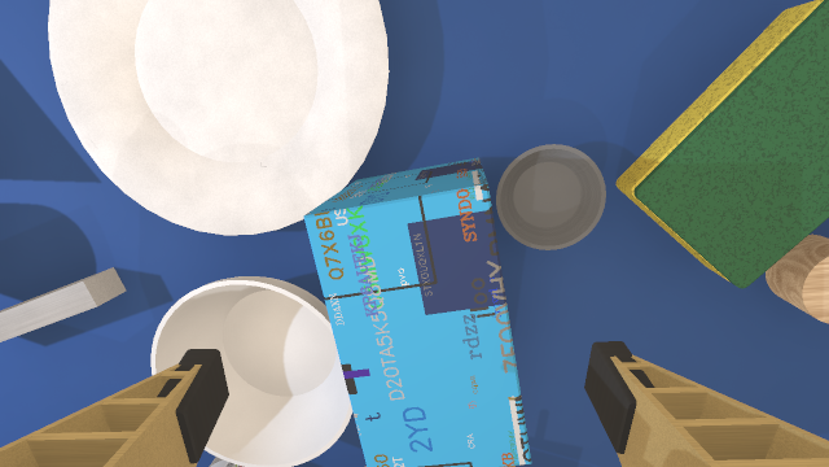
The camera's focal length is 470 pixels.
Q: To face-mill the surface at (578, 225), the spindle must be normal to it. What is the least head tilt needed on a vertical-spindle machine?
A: 52°
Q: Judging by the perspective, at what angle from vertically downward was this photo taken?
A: 16°
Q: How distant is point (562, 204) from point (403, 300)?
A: 11.0 cm
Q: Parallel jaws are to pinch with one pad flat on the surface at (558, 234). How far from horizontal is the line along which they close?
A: 39°
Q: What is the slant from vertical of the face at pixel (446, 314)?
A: 90°
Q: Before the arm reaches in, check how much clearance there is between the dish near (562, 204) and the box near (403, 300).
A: 0.4 cm
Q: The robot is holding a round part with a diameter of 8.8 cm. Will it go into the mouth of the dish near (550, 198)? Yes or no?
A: No
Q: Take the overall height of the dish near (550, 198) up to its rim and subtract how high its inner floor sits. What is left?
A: 0.9 cm
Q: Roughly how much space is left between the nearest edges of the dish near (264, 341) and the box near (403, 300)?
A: 1.2 cm
